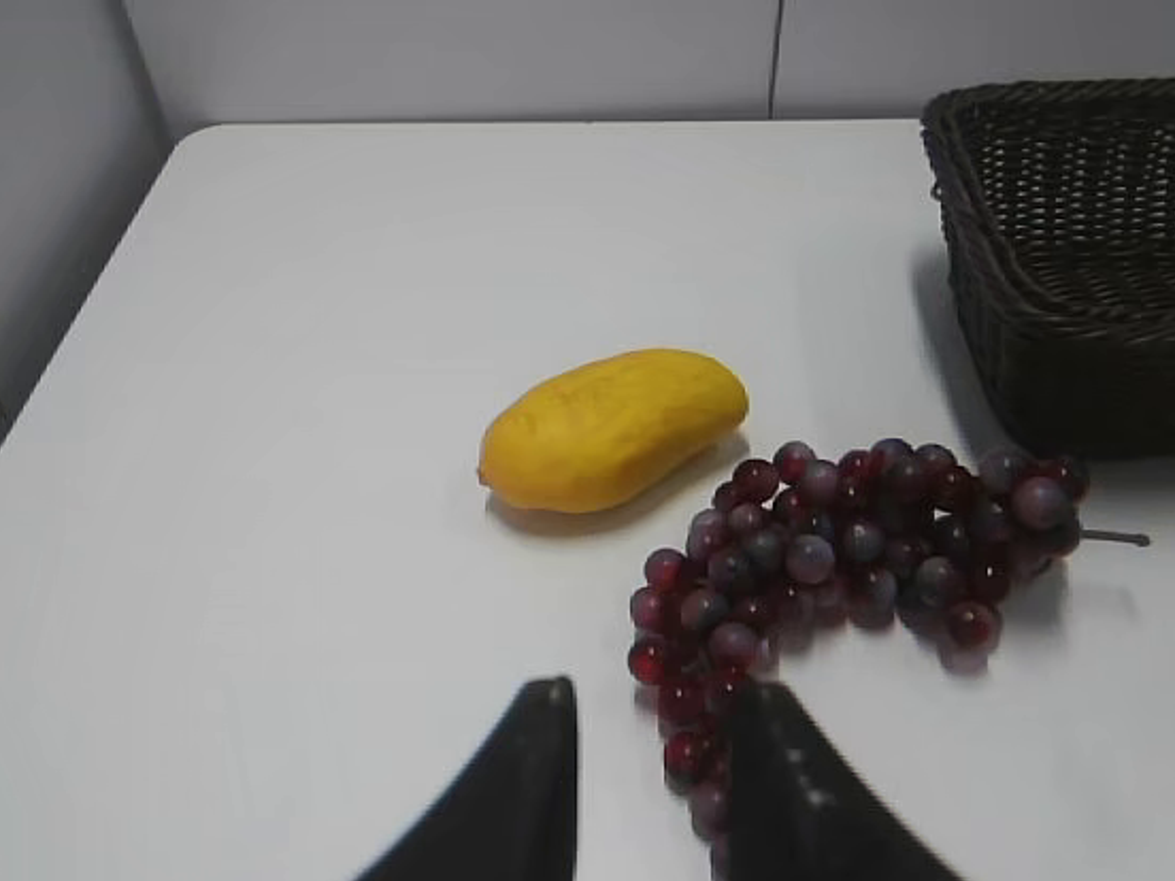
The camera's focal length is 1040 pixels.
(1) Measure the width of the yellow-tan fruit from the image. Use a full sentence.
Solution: The real-world width of the yellow-tan fruit is close to 6.1 centimeters.
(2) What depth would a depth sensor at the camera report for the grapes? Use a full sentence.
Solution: Seen from the camera, the grapes lie at a depth of 40.0 centimeters.
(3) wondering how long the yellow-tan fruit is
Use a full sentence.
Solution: The actual length of the yellow-tan fruit is close to 12.1 centimeters.
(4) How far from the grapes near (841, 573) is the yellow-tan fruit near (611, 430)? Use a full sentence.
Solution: The straight-line distance between the yellow-tan fruit and the grapes is 10.6 centimeters.
